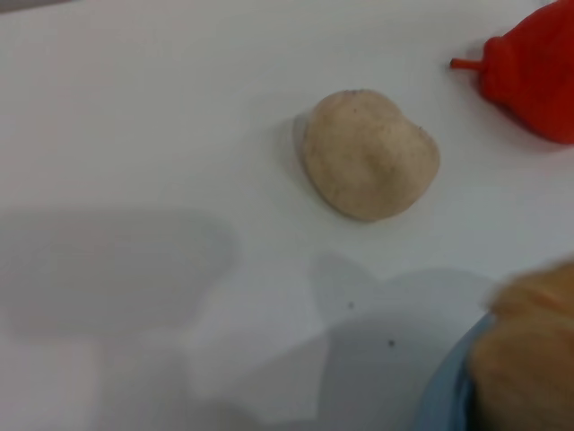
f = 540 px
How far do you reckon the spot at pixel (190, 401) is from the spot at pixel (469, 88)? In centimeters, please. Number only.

24.3

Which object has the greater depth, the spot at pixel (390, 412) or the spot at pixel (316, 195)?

spot at pixel (316, 195)

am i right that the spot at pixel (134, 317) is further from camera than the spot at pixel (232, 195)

No.

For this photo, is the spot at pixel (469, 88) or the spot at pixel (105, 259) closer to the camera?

spot at pixel (105, 259)

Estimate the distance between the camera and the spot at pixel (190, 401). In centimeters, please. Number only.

20.8

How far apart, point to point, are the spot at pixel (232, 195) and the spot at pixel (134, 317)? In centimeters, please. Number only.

7.1

